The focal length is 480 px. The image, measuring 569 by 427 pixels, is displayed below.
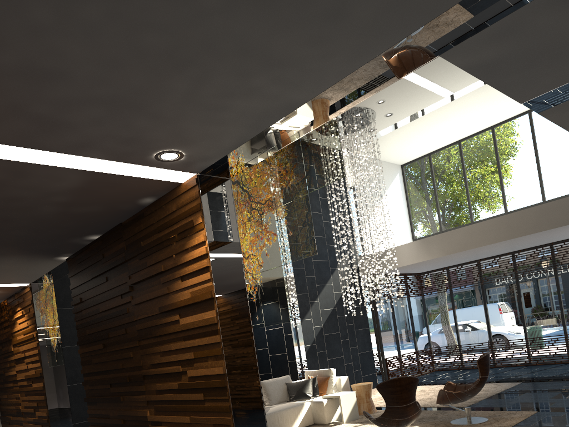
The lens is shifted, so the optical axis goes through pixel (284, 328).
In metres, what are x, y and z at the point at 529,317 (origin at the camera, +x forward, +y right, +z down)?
(11.55, 5.90, -0.28)

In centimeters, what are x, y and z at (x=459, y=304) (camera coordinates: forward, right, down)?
(1281, 467, -65)

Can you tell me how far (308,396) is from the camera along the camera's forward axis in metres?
8.17

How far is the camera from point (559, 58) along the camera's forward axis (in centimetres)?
264

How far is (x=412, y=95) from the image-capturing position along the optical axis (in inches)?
376

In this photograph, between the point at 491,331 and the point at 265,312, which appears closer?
the point at 265,312

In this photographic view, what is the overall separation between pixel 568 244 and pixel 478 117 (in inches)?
141

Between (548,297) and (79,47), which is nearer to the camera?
(79,47)

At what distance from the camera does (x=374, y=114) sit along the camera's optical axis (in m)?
10.2

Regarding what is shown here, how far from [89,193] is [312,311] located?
23.7 ft

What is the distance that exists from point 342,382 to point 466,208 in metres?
6.73

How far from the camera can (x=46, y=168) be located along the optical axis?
306cm

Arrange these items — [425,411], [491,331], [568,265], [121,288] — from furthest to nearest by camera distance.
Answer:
1. [491,331]
2. [568,265]
3. [425,411]
4. [121,288]

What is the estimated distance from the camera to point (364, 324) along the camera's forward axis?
11.7 m

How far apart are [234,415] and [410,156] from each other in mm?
11590

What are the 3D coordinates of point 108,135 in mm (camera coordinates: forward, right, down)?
(2751, -1010, -1109)

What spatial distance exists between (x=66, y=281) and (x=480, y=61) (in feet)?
20.4

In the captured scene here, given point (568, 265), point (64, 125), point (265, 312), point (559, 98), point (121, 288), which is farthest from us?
point (568, 265)

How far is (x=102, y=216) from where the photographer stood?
13.8 feet

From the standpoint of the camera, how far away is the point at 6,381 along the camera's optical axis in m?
8.06

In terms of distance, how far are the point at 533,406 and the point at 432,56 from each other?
5.94 m

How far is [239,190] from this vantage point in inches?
202

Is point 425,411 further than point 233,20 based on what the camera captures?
Yes
